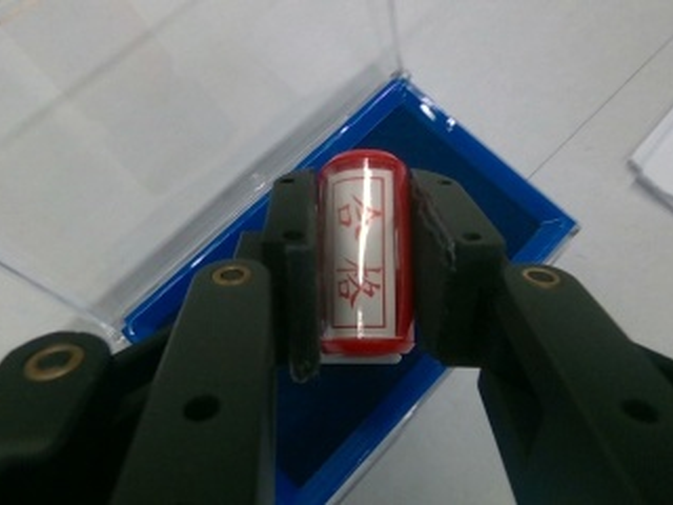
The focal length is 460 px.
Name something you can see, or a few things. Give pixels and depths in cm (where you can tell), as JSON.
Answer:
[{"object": "blue ink pad box", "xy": [524, 217], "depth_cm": 15.7}, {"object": "small red-capped clear plastic stamp", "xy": [364, 253]}]

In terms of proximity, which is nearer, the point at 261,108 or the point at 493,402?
the point at 493,402

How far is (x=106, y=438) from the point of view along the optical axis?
0.06 meters

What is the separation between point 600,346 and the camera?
0.209 ft

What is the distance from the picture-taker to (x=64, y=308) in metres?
0.16

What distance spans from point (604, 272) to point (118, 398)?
165mm

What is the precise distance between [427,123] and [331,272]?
88 millimetres

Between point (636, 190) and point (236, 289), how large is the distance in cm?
16.9

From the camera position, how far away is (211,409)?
56 millimetres

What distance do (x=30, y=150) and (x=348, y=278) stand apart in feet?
0.49

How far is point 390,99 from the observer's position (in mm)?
166

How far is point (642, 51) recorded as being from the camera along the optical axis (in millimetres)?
194

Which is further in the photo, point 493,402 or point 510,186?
point 510,186

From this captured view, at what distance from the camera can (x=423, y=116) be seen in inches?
6.54

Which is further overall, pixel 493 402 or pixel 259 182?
pixel 259 182

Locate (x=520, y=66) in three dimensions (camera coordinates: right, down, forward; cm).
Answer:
(7.7, -7.8, 19.1)

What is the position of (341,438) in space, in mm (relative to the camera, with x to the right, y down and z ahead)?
(2, 56, 136)

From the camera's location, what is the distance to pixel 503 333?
7.9cm
